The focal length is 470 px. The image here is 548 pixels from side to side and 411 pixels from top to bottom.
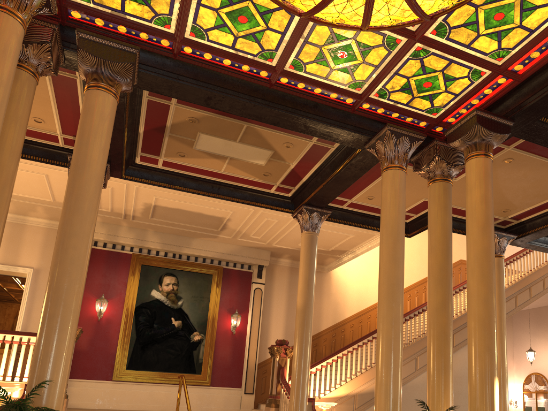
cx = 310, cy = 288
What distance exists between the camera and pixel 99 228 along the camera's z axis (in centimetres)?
1226

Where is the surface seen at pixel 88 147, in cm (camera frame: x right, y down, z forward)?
(-244, -153, 505)

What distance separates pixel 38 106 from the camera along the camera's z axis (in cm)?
711

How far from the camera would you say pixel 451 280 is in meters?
6.68

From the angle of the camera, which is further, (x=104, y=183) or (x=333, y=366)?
(x=333, y=366)

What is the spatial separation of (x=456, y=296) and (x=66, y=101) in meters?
9.82

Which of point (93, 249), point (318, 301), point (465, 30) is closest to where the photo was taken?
point (465, 30)

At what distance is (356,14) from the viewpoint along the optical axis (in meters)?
4.58

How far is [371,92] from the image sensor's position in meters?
6.27

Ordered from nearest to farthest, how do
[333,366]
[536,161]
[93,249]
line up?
[536,161] < [333,366] < [93,249]

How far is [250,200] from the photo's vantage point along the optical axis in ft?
31.5

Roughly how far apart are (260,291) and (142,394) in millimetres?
4330

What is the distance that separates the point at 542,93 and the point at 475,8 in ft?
5.11

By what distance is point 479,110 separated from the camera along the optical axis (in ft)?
20.0

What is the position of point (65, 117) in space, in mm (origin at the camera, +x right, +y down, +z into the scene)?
(-3912, -2702, 7355)

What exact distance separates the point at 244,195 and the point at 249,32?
4350mm

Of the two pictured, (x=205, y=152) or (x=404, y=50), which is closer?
(x=404, y=50)

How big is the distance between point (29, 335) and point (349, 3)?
7.62 metres

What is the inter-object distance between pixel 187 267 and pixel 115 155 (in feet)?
18.7

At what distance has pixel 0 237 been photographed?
470cm

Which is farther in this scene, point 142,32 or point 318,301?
point 318,301

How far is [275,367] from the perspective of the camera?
10.0 metres

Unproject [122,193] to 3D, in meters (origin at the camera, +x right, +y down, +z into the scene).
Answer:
(-4.25, -2.12, 10.41)
